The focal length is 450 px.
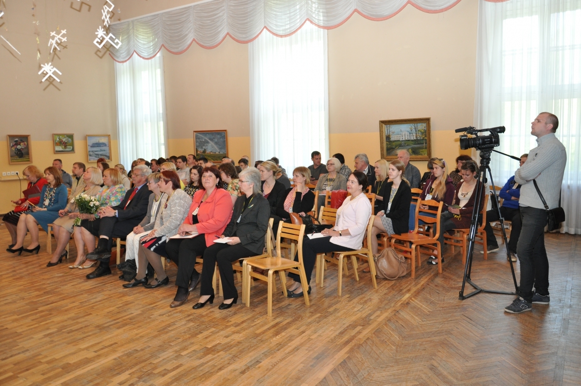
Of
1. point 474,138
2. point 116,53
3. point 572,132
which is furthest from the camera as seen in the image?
point 116,53

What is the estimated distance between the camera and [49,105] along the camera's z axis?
12.8 meters

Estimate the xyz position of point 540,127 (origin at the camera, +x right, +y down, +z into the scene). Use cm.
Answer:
(223, -59, 398)

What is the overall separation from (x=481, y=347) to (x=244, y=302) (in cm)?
229

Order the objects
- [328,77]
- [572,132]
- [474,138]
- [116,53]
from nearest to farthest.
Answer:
1. [474,138]
2. [572,132]
3. [328,77]
4. [116,53]

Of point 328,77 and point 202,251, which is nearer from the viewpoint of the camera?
point 202,251

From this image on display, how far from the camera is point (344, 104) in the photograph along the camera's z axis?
10.3 m

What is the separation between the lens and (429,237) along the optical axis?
18.5 feet

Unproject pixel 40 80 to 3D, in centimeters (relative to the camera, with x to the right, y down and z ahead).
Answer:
(-705, -318, 1257)

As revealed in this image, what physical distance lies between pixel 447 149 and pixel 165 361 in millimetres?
7447

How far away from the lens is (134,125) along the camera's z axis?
46.2 feet

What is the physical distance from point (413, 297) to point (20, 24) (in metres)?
12.6

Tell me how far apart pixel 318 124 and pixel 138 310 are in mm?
7117

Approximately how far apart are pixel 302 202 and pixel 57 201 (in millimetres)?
4105

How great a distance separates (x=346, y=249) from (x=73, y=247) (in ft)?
16.9

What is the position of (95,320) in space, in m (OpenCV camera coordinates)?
(-1.89, 1.24, 4.32)

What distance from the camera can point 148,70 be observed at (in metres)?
13.6

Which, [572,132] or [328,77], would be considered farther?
[328,77]

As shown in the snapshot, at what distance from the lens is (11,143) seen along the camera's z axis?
11898 millimetres

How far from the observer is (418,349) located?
3.50m

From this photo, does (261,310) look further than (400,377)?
Yes

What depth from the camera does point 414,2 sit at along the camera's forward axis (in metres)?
8.88

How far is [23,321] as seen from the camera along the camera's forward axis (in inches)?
171
